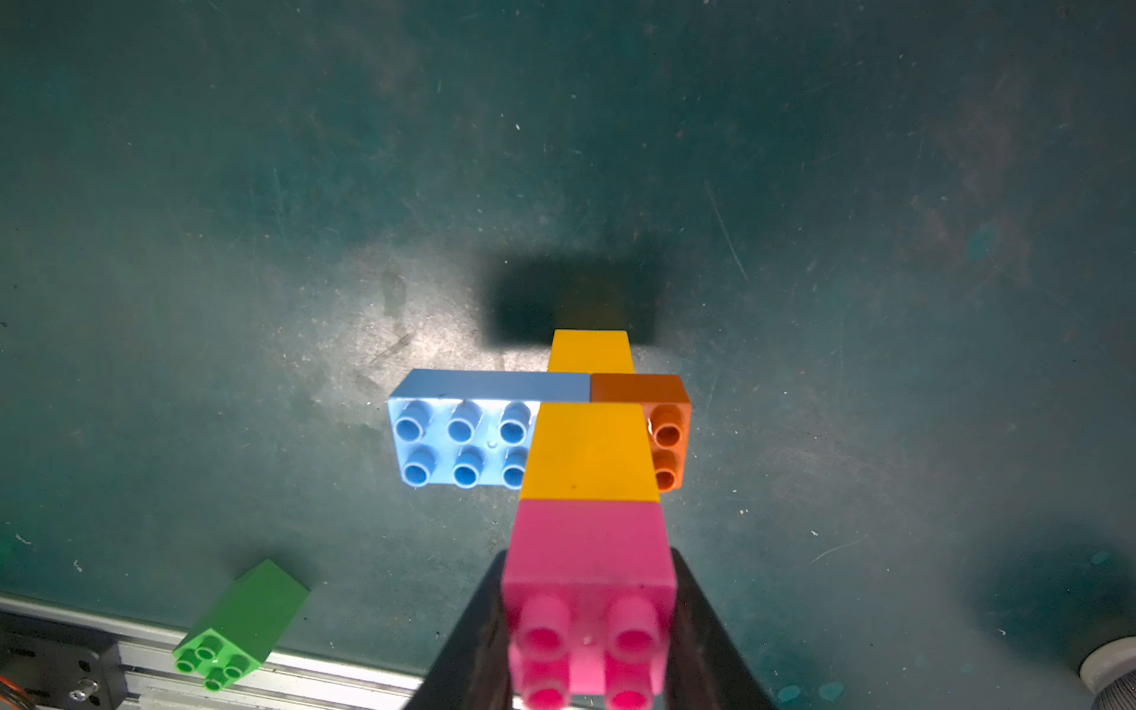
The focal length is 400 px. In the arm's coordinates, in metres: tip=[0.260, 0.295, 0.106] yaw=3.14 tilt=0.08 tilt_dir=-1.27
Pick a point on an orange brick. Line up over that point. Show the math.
Orange brick: at (652, 390)
Going straight down, the gripper lands at: (578, 576)
Gap right in the image ≈ 0.022 m
Gap up in the image ≈ 0.026 m
Image right, in the arm's axes = (cos(yaw), sin(yaw)) = (cos(3.14), sin(3.14)) = (-1.000, 0.002)
Image up, in the arm's axes = (-sin(yaw), cos(yaw)) = (-0.002, -1.000)
Move = gap right × image right + gap up × image up = 0.022 × (-1.000, 0.002) + 0.026 × (-0.002, -1.000) = (-0.022, -0.026) m
New position = tip + move = (0.260, 0.295) + (-0.022, -0.026) = (0.238, 0.269) m
Distance to move = √((-0.022)² + (-0.026)²) = 0.034 m
Already lined up (within 0.02 m)? 0.034 ≥ 0.02, so no
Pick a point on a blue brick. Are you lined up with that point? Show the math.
Blue brick: at (463, 418)
Going straight down, the gripper lands at: (578, 576)
Gap right in the image ≈ -0.035 m
Gap up in the image ≈ 0.020 m
Image right, in the arm's axes = (cos(yaw), sin(yaw)) = (cos(3.14), sin(3.14)) = (-1.000, 0.002)
Image up, in the arm's axes = (-sin(yaw), cos(yaw)) = (-0.002, -1.000)
Move = gap right × image right + gap up × image up = -0.035 × (-1.000, 0.002) + 0.020 × (-0.002, -1.000) = (0.035, -0.020) m
New position = tip + move = (0.260, 0.295) + (0.035, -0.020) = (0.295, 0.275) m
Distance to move = √(0.035² + (-0.020)²) = 0.040 m
Lined up (within 0.02 m)? 0.040 ≥ 0.02, so no
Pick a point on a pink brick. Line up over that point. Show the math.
Pink brick: at (589, 568)
Going straight down, the gripper lands at: (578, 576)
Gap right in the image ≈ 0.002 m
Gap up in the image ≈ 0.022 m
Image right, in the arm's axes = (cos(yaw), sin(yaw)) = (cos(3.14), sin(3.14)) = (-1.000, 0.002)
Image up, in the arm's axes = (-sin(yaw), cos(yaw)) = (-0.002, -1.000)
Move = gap right × image right + gap up × image up = 0.002 × (-1.000, 0.002) + 0.022 × (-0.002, -1.000) = (-0.002, -0.022) m
New position = tip + move = (0.260, 0.295) + (-0.002, -0.022) = (0.258, 0.273) m
Distance to move = √((-0.002)² + (-0.022)²) = 0.022 m
Already lined up (within 0.02 m)? 0.022 ≥ 0.02, so no
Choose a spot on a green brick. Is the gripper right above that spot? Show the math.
Green brick: at (226, 646)
Going straight down, the gripper lands at: (578, 576)
Gap right in the image ≈ -0.177 m
Gap up in the image ≈ -0.122 m
Image right, in the arm's axes = (cos(yaw), sin(yaw)) = (cos(3.14), sin(3.14)) = (-1.000, 0.002)
Image up, in the arm's axes = (-sin(yaw), cos(yaw)) = (-0.002, -1.000)
Move = gap right × image right + gap up × image up = -0.177 × (-1.000, 0.002) + (-0.122) × (-0.002, -1.000) = (0.177, 0.122) m
New position = tip + move = (0.260, 0.295) + (0.177, 0.122) = (0.437, 0.417) m
Distance to move = √(0.177² + 0.122²) = 0.215 m
Lined up (within 0.02 m)? 0.215 ≥ 0.02, so no
